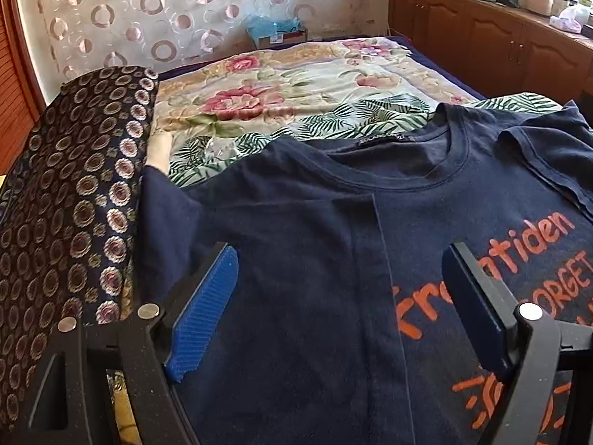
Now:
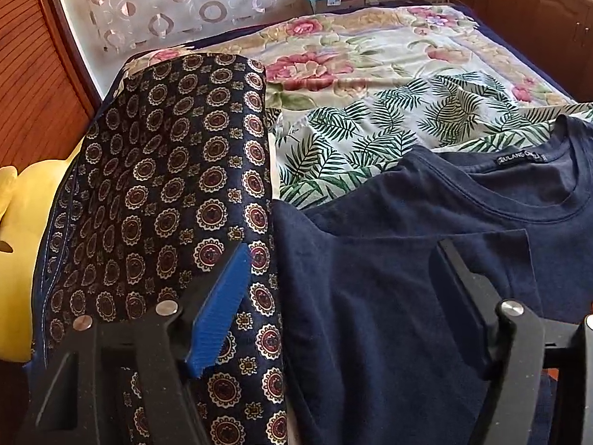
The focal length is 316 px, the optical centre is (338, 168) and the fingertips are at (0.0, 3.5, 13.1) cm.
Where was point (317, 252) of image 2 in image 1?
[183, 218]
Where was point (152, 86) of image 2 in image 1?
[70, 99]
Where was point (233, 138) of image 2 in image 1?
[114, 135]
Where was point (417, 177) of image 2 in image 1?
[274, 157]
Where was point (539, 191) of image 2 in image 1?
[402, 166]
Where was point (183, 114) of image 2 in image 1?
[88, 122]
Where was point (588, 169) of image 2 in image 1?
[464, 146]
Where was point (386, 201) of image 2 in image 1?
[246, 177]
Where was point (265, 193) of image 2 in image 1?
[135, 175]
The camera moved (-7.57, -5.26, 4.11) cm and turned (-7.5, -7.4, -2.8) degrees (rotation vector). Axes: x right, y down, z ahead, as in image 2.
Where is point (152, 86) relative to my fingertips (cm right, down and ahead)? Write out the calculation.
Same point in image 1: (70, 99)
Lens distortion: too large to triangulate
Estimated depth ≈ 18.2 cm
Right of the camera ≈ -12.7 cm
Down from the camera ≈ -5.5 cm
From the fingertips = (right, down, depth) − fingertips = (-12.7, -5.5, 18.2) − (0.0, 3.5, 13.1) = (-12.7, -9.0, 5.1) cm
Would the fingertips close on that exact spot? no
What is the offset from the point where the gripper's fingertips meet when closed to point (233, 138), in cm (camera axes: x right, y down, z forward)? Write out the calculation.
Same point in image 1: (114, 135)
Lens distortion: too large to triangulate
Estimated depth ≈ 16.2 cm
Right of the camera ≈ -5.6 cm
Down from the camera ≈ -1.6 cm
From the fingertips = (right, down, depth) − fingertips = (-5.6, -1.6, 16.2) − (0.0, 3.5, 13.1) = (-5.6, -5.1, 3.1) cm
Would the fingertips close on that exact spot? no
